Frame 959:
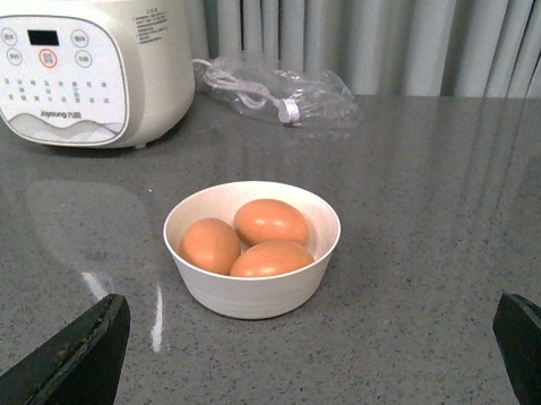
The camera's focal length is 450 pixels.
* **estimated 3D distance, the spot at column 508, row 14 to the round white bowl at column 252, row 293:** 24.5 in
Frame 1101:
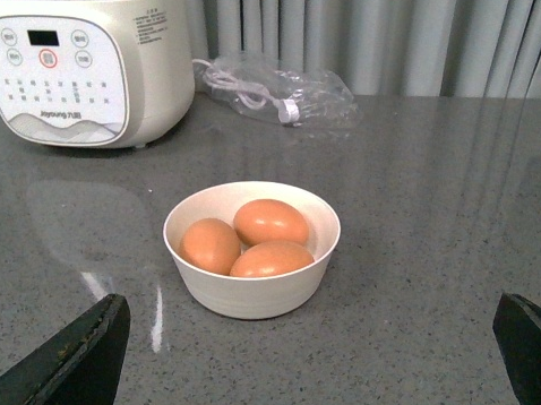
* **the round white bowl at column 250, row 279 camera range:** 10.1 in
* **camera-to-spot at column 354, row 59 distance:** 28.0 in
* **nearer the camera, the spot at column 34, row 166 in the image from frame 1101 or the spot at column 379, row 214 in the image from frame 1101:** the spot at column 379, row 214 in the image from frame 1101
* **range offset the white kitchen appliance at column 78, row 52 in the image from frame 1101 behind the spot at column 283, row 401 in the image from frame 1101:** 7.5 in
